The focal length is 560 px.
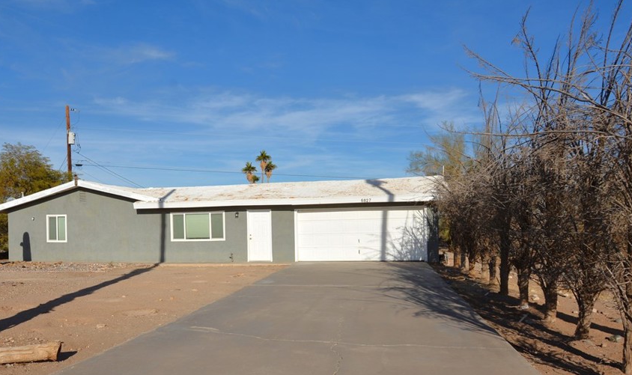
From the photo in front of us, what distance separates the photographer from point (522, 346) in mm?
9082

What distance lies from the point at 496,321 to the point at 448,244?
16.5 metres

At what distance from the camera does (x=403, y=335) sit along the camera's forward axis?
27.8 ft

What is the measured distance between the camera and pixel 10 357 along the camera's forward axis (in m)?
6.65

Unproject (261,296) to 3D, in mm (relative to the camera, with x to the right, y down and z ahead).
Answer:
(-1215, 2443, 12334)

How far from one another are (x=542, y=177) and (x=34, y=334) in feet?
27.4

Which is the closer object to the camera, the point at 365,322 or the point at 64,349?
the point at 64,349

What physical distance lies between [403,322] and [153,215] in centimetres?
1523

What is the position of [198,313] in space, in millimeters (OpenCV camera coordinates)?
(-2214, 2362, 10303)

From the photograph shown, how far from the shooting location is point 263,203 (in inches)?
832

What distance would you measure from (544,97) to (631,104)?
1024mm

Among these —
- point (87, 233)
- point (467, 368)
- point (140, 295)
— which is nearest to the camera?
point (467, 368)

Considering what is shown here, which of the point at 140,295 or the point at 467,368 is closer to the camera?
the point at 467,368

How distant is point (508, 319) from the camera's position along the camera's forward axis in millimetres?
11422

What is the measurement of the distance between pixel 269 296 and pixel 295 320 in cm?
282

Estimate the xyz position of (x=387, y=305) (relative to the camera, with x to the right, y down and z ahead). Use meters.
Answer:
(1.41, 2.35, 11.07)

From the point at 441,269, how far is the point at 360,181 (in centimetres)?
651

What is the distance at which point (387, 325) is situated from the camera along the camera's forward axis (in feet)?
30.1

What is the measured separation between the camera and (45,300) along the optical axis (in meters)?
12.0

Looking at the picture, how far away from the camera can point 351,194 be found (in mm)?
21570

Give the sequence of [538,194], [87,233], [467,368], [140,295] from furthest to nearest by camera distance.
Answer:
1. [87,233]
2. [140,295]
3. [538,194]
4. [467,368]

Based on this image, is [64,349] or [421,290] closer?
[64,349]

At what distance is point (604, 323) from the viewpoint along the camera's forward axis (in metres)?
11.2
